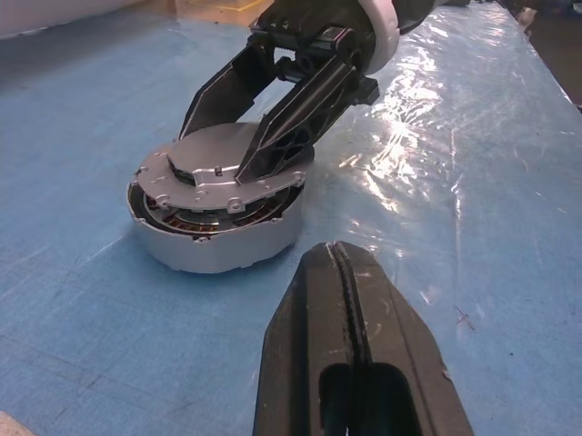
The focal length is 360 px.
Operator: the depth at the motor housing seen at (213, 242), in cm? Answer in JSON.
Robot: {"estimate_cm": 15.8}
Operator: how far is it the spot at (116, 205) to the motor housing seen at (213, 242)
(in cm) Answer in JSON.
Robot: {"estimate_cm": 10.1}
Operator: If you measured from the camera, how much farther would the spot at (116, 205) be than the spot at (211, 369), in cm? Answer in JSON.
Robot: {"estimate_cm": 7.8}
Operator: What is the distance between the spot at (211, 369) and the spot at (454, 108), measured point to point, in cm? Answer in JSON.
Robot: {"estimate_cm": 33.1}
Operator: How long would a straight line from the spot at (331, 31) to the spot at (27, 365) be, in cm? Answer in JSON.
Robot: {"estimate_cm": 20.0}
